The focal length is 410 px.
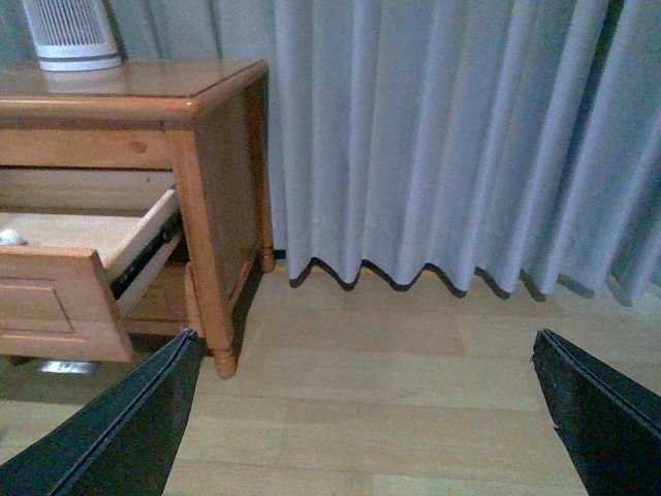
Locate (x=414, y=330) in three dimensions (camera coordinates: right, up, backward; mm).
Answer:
(181, -167, -890)

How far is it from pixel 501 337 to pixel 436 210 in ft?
1.018

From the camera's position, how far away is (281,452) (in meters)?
0.652

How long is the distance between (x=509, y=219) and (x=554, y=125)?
226 mm

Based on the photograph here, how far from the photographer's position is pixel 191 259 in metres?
0.599

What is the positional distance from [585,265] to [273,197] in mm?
717

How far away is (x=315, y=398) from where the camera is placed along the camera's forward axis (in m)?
0.737

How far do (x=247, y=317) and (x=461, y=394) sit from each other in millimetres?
475

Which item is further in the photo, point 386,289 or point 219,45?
point 386,289

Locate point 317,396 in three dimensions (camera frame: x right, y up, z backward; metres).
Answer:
(-0.024, -0.259, -0.741)

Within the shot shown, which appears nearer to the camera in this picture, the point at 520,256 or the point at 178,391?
the point at 178,391

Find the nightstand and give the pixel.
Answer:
(124, 84)

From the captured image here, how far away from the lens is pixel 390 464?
633 millimetres

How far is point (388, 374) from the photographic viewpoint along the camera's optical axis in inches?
30.89

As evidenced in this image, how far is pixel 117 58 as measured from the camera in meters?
0.758

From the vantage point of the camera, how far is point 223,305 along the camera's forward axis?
26.26 inches

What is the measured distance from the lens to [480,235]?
95.9cm

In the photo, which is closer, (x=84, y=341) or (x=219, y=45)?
(x=84, y=341)
